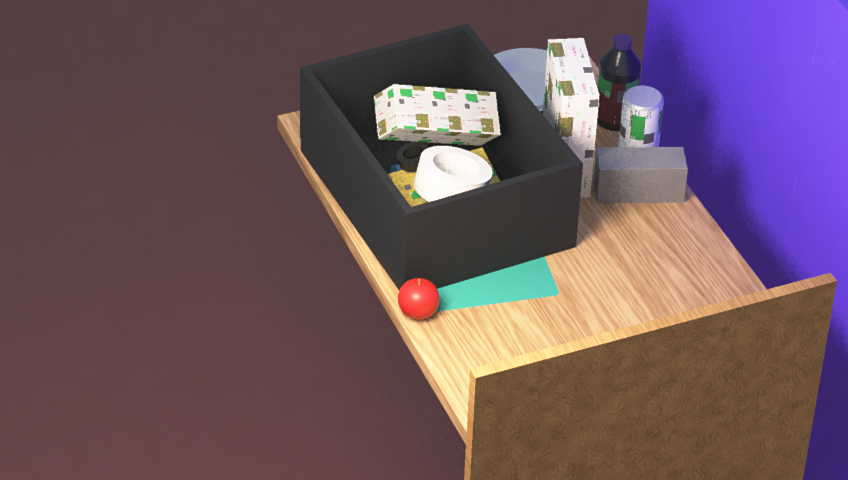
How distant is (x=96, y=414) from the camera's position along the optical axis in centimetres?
510.8

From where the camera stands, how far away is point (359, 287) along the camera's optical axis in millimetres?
5411

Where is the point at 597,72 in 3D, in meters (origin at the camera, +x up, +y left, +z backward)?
(0.287, -0.297, -4.513)

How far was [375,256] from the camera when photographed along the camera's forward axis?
4.128 meters

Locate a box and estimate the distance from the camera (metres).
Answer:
(436, 115), 4.133 metres

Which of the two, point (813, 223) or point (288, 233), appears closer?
point (813, 223)

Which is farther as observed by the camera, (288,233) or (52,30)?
(52,30)

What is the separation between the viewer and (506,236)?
4.074 meters

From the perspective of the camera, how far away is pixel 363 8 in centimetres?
615.9

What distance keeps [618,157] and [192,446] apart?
4.064 ft

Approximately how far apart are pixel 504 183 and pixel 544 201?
88 millimetres

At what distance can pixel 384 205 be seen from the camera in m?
4.028

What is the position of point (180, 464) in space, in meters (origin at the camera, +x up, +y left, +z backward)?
(-0.427, 0.464, -5.012)

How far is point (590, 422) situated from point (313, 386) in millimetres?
1391

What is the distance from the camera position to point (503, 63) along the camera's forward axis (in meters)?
4.502

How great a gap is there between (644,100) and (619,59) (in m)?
0.097

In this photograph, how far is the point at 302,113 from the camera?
4267 millimetres

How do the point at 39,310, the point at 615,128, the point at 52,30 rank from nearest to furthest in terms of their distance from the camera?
the point at 615,128 → the point at 39,310 → the point at 52,30
